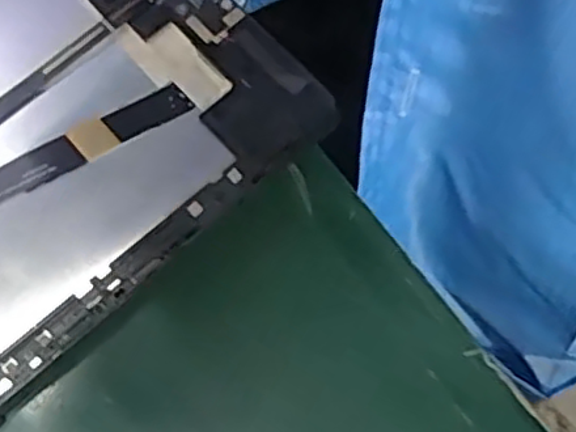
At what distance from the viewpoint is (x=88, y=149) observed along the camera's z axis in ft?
0.96

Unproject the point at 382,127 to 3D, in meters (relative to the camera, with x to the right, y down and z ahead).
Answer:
(0.038, -0.037, 0.339)

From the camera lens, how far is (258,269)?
1.068 feet

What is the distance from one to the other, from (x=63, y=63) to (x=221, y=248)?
99mm

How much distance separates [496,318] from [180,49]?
0.692ft

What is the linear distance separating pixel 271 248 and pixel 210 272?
2.8 centimetres

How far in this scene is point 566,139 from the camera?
0.876 ft

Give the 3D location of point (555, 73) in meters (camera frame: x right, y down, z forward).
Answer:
(0.079, -0.043, 0.260)

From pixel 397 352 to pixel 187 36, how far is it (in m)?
0.15

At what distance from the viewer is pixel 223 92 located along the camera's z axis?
0.31 m

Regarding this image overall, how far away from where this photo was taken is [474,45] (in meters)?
0.30

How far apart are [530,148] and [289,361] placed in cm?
11.9

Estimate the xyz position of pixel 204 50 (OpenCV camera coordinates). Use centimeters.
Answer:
(-3.4, -6.6, 31.3)

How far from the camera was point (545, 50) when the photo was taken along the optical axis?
26.2 centimetres

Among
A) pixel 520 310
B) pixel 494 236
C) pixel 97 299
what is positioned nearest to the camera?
pixel 97 299

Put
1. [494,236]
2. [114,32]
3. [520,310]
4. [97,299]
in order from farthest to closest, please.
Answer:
[520,310]
[494,236]
[114,32]
[97,299]

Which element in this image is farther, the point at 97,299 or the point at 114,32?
the point at 114,32

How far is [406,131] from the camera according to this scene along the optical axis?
0.34 metres

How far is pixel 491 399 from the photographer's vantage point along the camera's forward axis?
32.2 centimetres

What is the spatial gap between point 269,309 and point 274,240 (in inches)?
1.13

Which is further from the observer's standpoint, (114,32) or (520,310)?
(520,310)

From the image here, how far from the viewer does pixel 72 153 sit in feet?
0.96

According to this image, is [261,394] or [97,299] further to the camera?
[261,394]
